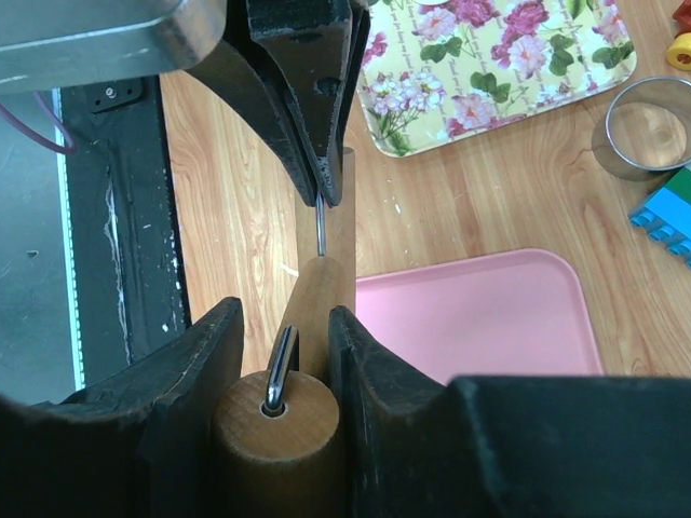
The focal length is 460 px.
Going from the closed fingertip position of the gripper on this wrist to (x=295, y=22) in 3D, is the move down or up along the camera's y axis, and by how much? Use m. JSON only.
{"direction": "up", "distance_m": 0.069}

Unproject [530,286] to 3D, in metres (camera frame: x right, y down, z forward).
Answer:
(0.147, 0.022, 0.385)

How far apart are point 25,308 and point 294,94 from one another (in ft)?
1.547

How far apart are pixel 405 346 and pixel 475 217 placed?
4.88 inches

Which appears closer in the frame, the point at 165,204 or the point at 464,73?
the point at 464,73

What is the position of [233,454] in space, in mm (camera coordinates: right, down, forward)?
(-23, 41, 95)

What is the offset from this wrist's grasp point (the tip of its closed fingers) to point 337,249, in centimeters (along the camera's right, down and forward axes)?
(1.6, -2.1, 6.6)

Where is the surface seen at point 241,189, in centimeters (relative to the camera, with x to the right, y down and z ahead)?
(-10.1, -6.8, 44.2)

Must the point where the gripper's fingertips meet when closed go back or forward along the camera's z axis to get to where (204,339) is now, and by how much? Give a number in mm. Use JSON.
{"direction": "back", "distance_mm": 38}

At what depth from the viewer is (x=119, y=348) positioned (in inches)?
17.28

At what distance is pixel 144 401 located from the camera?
0.071m

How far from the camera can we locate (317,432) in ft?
0.331

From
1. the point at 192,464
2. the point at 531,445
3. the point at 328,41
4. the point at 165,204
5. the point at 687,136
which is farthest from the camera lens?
the point at 165,204

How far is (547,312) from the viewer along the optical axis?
1.248 feet

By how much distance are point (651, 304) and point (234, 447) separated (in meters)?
0.374

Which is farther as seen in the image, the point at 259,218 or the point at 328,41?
the point at 259,218

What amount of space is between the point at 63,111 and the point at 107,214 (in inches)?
5.53

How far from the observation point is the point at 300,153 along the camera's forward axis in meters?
0.171

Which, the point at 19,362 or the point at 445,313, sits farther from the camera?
the point at 19,362

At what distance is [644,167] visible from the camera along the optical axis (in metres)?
0.352

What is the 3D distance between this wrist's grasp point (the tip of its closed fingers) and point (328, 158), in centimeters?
6.2

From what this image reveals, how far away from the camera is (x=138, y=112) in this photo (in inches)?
18.60

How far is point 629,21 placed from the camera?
401 mm

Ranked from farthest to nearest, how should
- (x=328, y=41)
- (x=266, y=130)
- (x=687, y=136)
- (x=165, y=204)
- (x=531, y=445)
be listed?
(x=165, y=204) → (x=687, y=136) → (x=266, y=130) → (x=328, y=41) → (x=531, y=445)

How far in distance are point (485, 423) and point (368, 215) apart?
38.6 centimetres

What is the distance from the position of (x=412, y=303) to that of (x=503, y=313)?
72 mm

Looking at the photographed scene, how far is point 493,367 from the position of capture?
381mm
